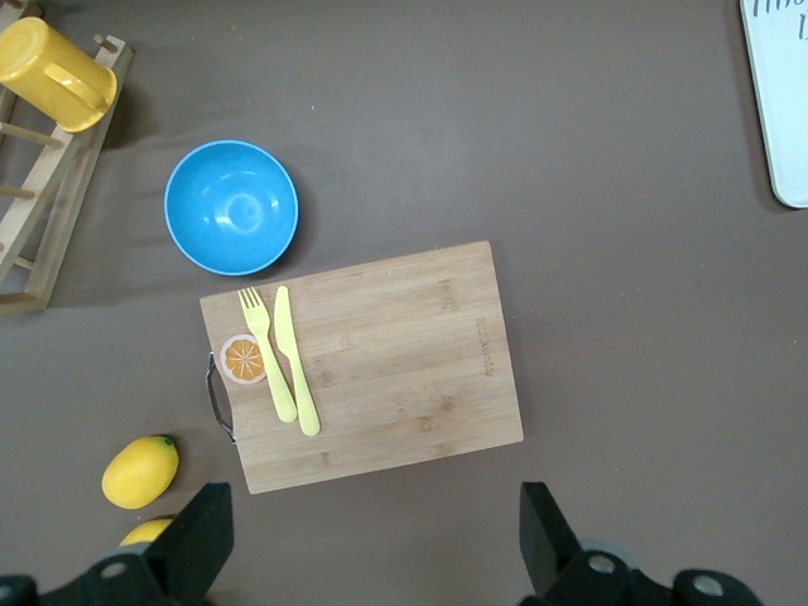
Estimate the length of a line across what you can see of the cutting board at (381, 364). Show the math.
True size ≈ 32.3 cm
Opposite edges: (228, 394), (507, 340)
Size in the image = √((507 - 228)² + (394 - 340)²) = 284 px
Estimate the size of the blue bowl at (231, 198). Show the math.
True size ≈ 13.5 cm
Opposite edges: (231, 140), (231, 274)
Size in the image = 274 - 140 = 134 px
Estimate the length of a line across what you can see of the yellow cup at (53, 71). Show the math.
True size ≈ 6.3 cm
Opposite edges: (31, 102), (73, 45)
Size in the image = √((73 - 31)² + (102 - 45)²) = 71 px
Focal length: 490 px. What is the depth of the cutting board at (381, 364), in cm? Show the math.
Depth = focal length × true size / size in the image = 490 × 32.3 / 284 = 55.7 cm
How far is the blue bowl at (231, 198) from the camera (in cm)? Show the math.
Depth = focal length × true size / size in the image = 490 × 13.5 / 134 = 49.4 cm
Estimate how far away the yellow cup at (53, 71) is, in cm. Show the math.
Depth = focal length × true size / size in the image = 490 × 6.3 / 71 = 43.5 cm
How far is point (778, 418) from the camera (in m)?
0.59
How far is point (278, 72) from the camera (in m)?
0.53
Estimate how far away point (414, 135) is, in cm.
54.1
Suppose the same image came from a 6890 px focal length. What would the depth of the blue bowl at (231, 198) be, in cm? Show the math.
Depth = focal length × true size / size in the image = 6890 × 13.5 / 134 = 694.1 cm
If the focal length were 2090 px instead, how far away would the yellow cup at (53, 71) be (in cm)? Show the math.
Depth = focal length × true size / size in the image = 2090 × 6.3 / 71 = 185.5 cm
